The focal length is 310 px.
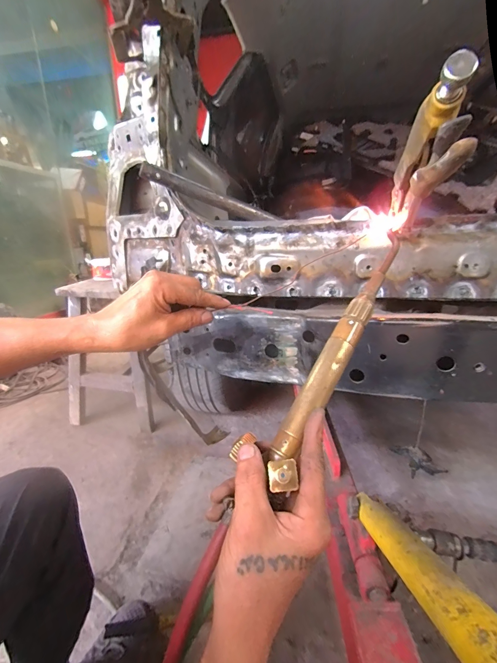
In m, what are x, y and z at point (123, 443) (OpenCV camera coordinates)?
(-0.503, 0.452, 1.230)

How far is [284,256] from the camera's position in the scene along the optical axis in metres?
0.443

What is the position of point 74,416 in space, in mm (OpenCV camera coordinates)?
(-743, 360, 1302)

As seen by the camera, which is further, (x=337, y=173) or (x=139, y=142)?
(x=337, y=173)

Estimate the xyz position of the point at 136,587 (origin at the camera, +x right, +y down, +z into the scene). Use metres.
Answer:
(-0.276, 0.628, 0.750)

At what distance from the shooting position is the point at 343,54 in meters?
1.587

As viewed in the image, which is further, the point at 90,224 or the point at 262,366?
the point at 90,224

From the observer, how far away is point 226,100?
1.321 m

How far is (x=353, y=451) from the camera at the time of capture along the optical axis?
1.201 meters

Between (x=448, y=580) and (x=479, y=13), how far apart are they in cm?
227.0

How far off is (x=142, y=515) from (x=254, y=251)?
0.897 m

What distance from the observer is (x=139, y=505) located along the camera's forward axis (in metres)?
0.966

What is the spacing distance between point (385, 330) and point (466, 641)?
304 millimetres

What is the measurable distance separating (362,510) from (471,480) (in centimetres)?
74.9

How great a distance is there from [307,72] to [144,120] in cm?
160.5

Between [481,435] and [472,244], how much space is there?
123.9cm

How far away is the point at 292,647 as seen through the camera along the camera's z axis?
630 mm

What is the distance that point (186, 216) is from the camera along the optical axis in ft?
1.687

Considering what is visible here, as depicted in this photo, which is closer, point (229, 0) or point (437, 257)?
point (437, 257)

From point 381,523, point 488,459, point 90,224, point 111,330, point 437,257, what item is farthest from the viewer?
point 90,224

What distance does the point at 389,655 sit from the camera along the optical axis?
1.543 ft

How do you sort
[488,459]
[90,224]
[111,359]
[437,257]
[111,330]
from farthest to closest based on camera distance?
[90,224]
[111,359]
[488,459]
[437,257]
[111,330]

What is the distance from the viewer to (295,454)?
26.1 cm
